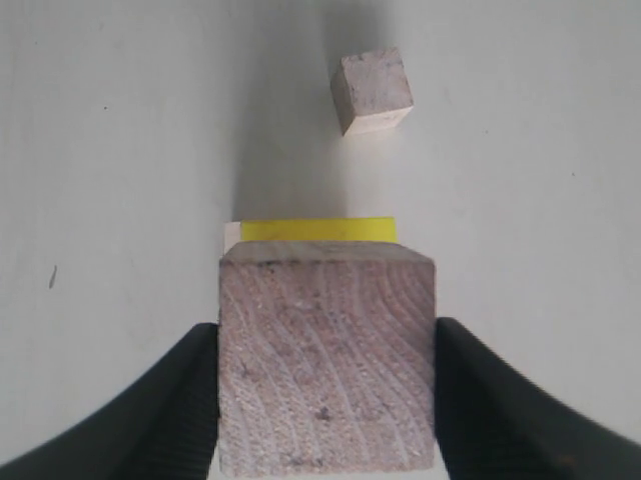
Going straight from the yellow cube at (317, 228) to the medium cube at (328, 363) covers 9.3 cm.
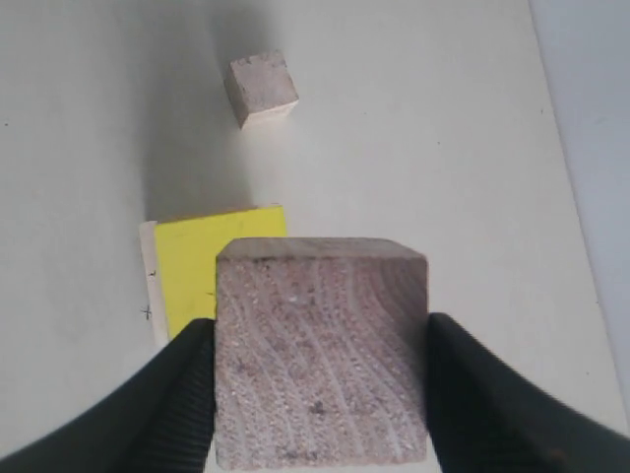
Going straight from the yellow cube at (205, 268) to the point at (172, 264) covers 1.4 cm.
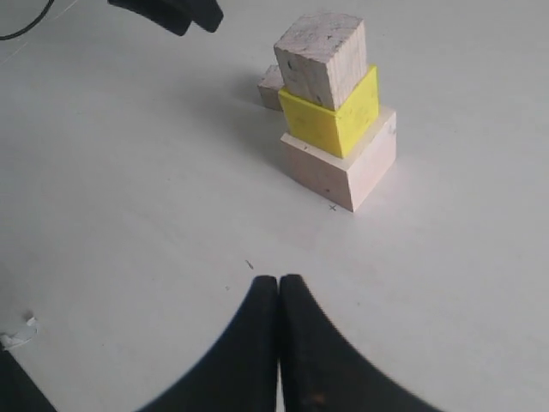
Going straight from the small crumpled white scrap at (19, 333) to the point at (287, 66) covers 40.5 cm.
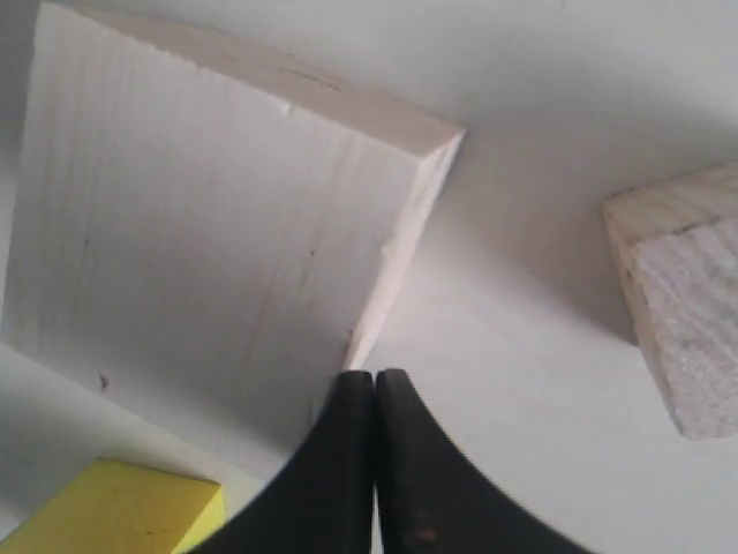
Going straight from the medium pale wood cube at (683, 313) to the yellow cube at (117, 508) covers 21.4 cm.
